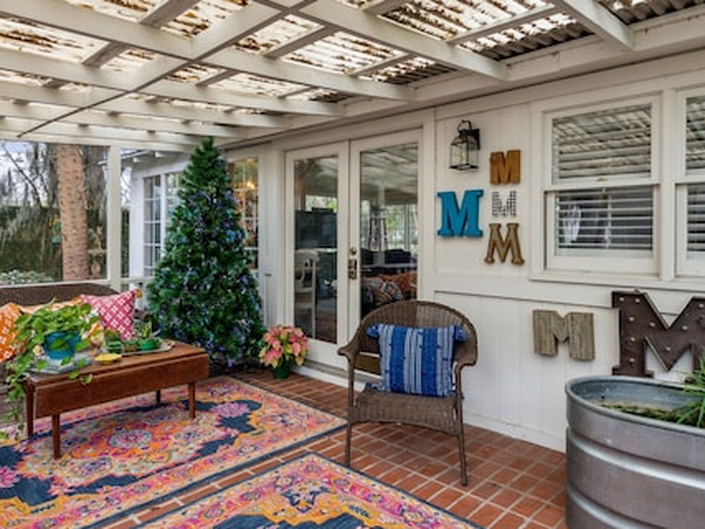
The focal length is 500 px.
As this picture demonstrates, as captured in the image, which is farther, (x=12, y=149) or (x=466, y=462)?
(x=12, y=149)

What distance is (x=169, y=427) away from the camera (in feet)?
12.0

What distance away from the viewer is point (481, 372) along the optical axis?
12.7 feet

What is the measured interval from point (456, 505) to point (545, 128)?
244 cm

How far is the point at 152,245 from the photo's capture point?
20.4ft

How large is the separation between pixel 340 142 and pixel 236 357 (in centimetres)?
234

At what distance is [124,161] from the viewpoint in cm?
550

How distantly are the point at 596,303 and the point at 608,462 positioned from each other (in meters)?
1.21

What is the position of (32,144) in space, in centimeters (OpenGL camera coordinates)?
(-315, 118, -465)

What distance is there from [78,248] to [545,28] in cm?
465

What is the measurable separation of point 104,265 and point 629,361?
477 centimetres

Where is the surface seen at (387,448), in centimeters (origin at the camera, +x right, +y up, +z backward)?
(22, -121, -345)

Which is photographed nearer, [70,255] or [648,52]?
[648,52]

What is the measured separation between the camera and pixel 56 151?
4805mm

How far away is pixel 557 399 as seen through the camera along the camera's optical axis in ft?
11.6

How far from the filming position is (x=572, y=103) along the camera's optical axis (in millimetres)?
3351

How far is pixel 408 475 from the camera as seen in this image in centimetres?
309

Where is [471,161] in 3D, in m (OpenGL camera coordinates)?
(0.87, 0.78, -3.79)

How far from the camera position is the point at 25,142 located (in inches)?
182

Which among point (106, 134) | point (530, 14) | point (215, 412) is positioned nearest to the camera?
point (530, 14)

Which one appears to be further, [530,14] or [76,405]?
[76,405]

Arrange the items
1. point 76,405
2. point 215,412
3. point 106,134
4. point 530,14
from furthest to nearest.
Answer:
point 106,134 > point 215,412 > point 76,405 > point 530,14

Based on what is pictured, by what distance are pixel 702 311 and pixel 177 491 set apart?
3.04 meters
